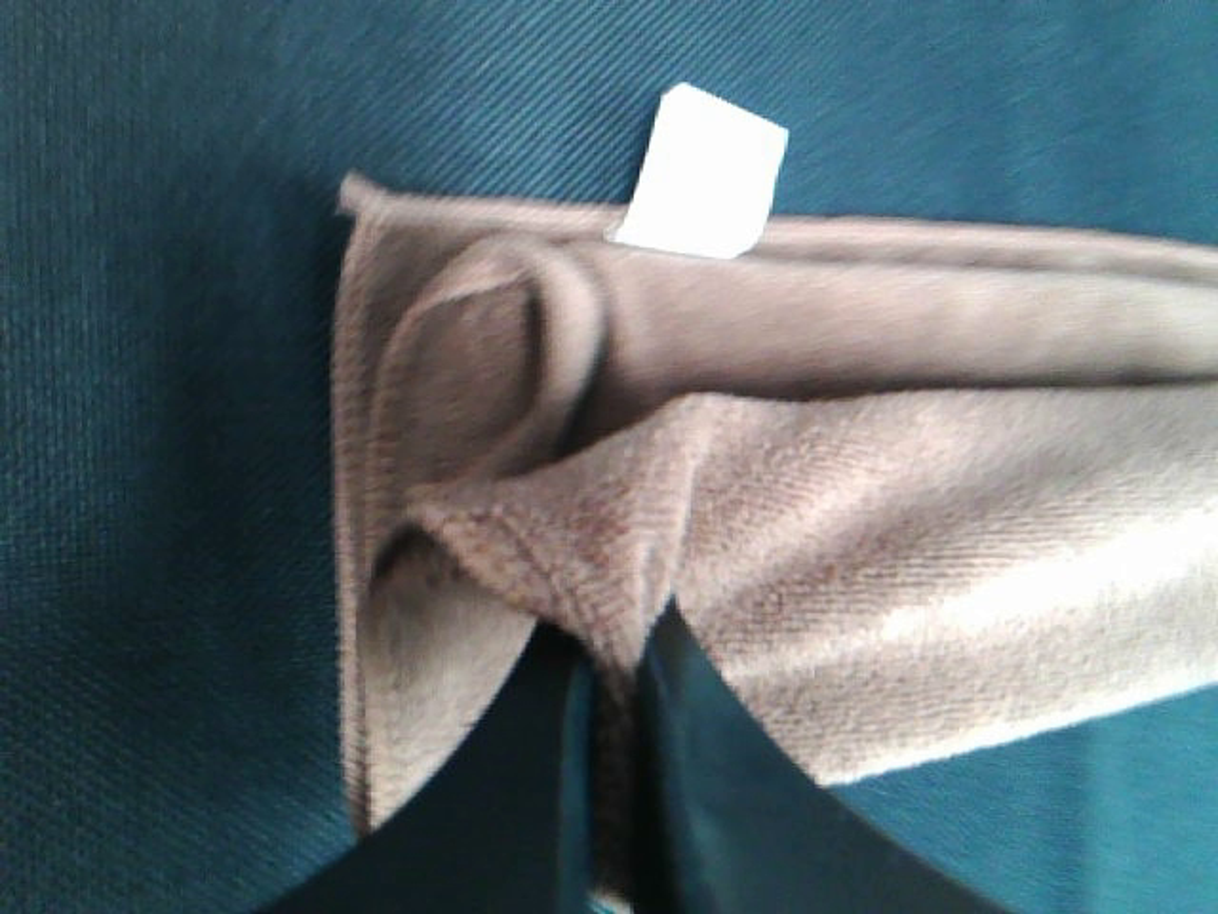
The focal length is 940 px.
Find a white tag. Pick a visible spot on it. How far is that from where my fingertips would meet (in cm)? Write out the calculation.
Where the fingertips would meet: pixel (605, 662), depth ≈ 12.1 cm
White tag: pixel (699, 172), depth ≈ 17.9 cm
Forward = object depth − fingertip depth = 17.9 − 12.1 = 5.8 cm
Right of the fingertips ≈ 1.8 cm
Down from the fingertips ≈ -7.8 cm
Distance = √(forward² + right² + down²) = √(5.8² + 1.8² + (-7.8)²) = 9.9 cm
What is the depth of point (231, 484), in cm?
14.6
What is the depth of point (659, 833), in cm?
7.5
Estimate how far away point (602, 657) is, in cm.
10.3
